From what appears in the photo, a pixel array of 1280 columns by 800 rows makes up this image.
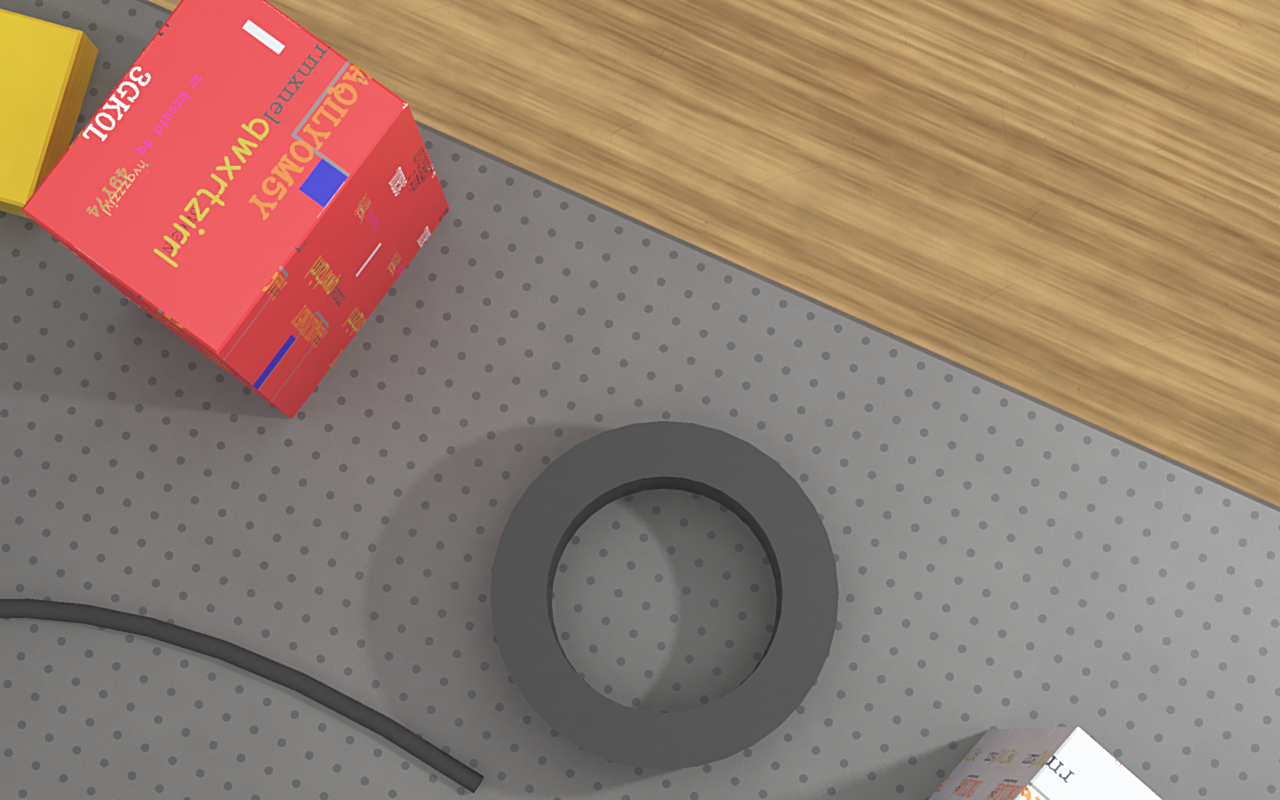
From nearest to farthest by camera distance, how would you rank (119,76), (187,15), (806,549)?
(187,15), (806,549), (119,76)

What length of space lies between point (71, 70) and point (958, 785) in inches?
14.84

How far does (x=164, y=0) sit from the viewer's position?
5.920 feet

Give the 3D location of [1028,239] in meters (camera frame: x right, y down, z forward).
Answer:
(0.236, -0.097, 1.784)

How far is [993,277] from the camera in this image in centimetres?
178.1

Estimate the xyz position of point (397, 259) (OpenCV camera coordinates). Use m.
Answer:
(-0.081, -0.047, 0.981)

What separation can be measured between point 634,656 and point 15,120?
0.900 feet

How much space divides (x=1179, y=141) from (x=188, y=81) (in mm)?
1057

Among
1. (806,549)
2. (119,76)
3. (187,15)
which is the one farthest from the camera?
(119,76)

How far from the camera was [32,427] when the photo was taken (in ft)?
3.281

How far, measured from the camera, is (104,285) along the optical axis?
3.299ft

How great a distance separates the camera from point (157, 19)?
1016 mm

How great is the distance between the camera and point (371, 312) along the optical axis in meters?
1.001

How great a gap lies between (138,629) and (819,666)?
0.230m

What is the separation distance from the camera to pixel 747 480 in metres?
0.948

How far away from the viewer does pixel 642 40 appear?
1.799 meters

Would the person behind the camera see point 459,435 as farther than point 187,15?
Yes

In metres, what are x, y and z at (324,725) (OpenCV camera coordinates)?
(-0.106, 0.109, 0.988)

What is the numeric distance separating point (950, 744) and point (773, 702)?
79 mm

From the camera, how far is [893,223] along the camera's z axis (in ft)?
5.858

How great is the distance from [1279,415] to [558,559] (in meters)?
0.889

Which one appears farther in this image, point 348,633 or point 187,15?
point 348,633
